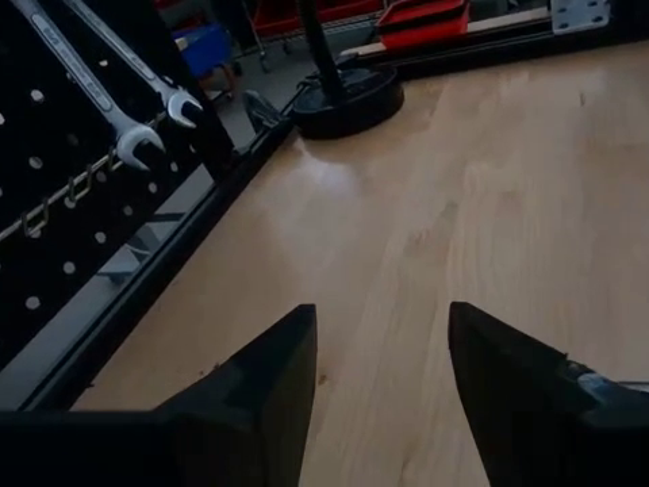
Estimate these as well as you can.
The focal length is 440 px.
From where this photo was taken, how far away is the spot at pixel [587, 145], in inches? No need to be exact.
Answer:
13 in
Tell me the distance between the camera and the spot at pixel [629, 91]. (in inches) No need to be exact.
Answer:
14 in
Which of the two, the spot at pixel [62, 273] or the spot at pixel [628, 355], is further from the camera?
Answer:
the spot at pixel [62, 273]
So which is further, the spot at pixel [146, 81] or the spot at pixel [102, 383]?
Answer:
the spot at pixel [146, 81]
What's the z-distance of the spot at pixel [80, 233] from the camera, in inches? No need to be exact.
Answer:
13 in
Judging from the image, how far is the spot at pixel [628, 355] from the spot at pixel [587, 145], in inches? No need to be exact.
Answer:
8 in
